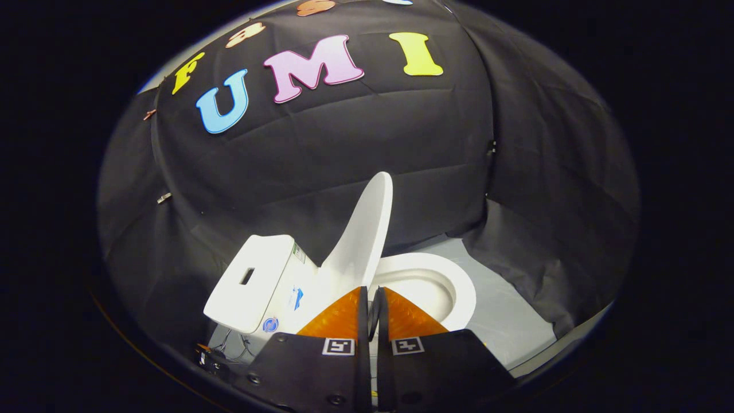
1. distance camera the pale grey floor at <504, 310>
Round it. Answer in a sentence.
In camera coordinates, the pale grey floor at <504, 310> has a depth of 0.68 metres.
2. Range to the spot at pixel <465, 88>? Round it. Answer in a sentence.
The camera's distance to the spot at pixel <465, 88> comes out to 0.56 metres.
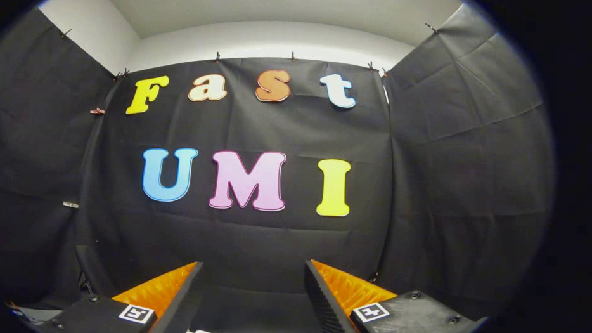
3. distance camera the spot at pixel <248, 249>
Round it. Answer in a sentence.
In camera coordinates, the spot at pixel <248, 249> has a depth of 0.86 metres.
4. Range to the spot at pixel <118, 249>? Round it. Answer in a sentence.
The camera's distance to the spot at pixel <118, 249> comes out to 0.73 metres.
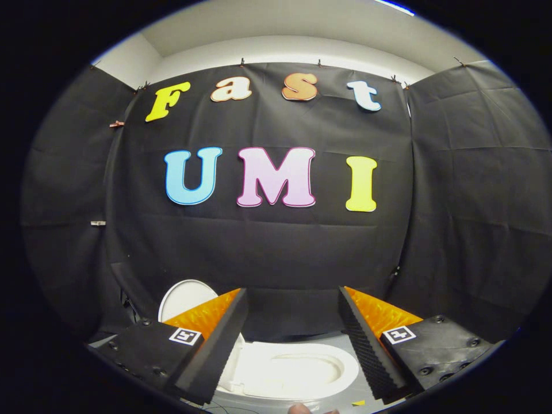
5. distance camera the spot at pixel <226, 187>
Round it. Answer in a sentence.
In camera coordinates, the spot at pixel <226, 187> has a depth of 0.84 metres.
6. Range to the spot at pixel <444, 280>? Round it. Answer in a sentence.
The camera's distance to the spot at pixel <444, 280> comes out to 0.56 metres.
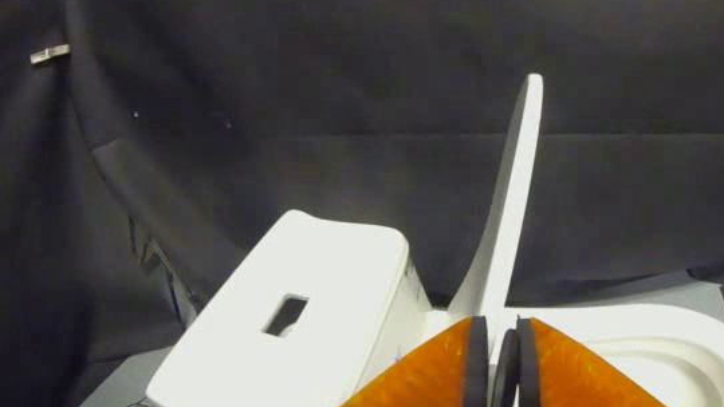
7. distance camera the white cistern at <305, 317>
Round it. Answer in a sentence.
In camera coordinates, the white cistern at <305, 317> has a depth of 0.48 metres.
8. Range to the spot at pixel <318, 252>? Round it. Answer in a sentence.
The camera's distance to the spot at pixel <318, 252> comes out to 0.59 metres.
